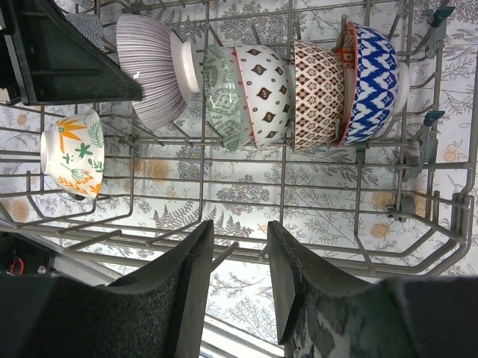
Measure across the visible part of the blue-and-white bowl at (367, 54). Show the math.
True span ~ 9.6 cm
Opposite edges: (365, 140), (368, 27)
Span in pixels = sqrt((368 - 365)**2 + (140 - 27)**2) = 113 px
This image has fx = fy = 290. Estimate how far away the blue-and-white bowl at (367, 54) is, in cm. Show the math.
Depth = focal length * true span / span in pixels = 290 * 9.6 / 113 = 24.6 cm
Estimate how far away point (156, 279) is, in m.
0.068
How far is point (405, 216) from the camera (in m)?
0.341
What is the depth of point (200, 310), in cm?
10.2
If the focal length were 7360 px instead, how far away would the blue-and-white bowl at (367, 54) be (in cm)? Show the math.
Depth = focal length * true span / span in pixels = 7360 * 9.6 / 113 = 625.3 cm
